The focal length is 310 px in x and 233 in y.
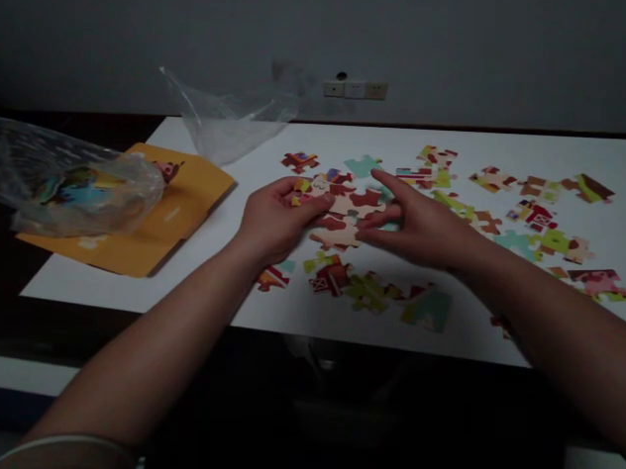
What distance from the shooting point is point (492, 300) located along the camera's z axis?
1.053ft

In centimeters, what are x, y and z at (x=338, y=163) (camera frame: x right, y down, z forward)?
(3.9, -14.8, 47.2)

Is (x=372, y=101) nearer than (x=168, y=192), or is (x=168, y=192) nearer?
(x=168, y=192)

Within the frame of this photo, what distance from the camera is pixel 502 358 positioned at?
12.55 inches

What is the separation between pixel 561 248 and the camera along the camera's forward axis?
371 millimetres

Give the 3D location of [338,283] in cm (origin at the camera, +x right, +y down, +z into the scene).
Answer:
(3.0, 7.6, 36.7)

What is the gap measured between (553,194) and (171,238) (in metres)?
0.519

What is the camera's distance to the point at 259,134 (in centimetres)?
50.3

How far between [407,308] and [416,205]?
152 mm

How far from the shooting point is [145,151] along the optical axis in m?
0.433

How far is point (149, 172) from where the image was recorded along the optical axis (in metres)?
0.263

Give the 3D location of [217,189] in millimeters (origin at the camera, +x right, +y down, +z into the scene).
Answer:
(-136, -85, 434)

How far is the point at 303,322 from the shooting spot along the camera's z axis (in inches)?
13.75

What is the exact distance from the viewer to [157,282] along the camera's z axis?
0.398 metres

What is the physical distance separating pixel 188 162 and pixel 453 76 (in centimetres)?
119.7

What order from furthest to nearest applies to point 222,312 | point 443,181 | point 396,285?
point 443,181, point 396,285, point 222,312

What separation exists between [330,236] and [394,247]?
0.081m

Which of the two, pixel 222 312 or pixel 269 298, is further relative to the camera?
pixel 269 298

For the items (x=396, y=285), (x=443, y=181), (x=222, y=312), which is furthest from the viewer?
(x=443, y=181)

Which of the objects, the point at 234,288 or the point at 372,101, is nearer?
the point at 234,288

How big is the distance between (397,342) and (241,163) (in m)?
0.402

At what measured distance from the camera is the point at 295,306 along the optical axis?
0.358 metres

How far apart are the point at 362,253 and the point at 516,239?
0.195m
